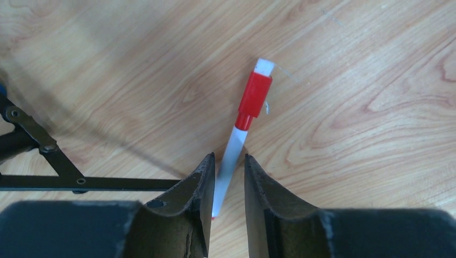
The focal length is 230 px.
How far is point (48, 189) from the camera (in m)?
0.116
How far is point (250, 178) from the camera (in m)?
0.104
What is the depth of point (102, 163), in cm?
16.4
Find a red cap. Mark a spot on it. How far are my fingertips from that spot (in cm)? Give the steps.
Where the fingertips would meet: at (230, 158), depth: about 14.9 cm
Red cap: at (258, 83), depth: about 12.7 cm
Forward = object depth - fingertip depth = 12.7 - 14.9 = -2.2 cm
Right of the fingertips: about 1.6 cm
Down from the fingertips: about -4.3 cm
Distance = sqrt(forward^2 + right^2 + down^2) = sqrt((-2.2)^2 + 1.6^2 + (-4.3)^2) = 5.1 cm
